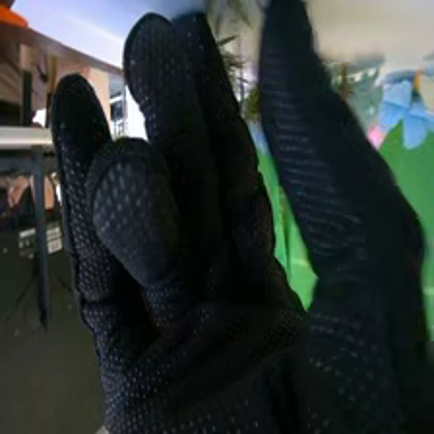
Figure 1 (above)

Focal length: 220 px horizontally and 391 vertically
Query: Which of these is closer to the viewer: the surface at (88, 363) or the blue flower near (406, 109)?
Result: the blue flower near (406, 109)
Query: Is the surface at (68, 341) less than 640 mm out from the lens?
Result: yes
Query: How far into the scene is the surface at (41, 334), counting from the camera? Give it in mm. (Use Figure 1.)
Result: 451 mm
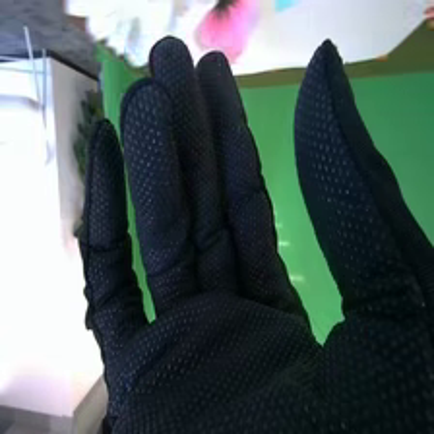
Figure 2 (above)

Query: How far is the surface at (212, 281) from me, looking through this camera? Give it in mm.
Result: 91 mm
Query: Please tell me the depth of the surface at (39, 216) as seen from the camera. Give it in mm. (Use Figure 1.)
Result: 408 mm
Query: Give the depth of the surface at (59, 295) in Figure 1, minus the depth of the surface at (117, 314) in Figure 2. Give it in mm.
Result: 365 mm
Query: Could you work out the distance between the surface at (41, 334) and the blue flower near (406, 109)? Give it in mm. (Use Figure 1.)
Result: 616 mm
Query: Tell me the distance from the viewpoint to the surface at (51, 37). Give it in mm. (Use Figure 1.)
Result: 112 mm
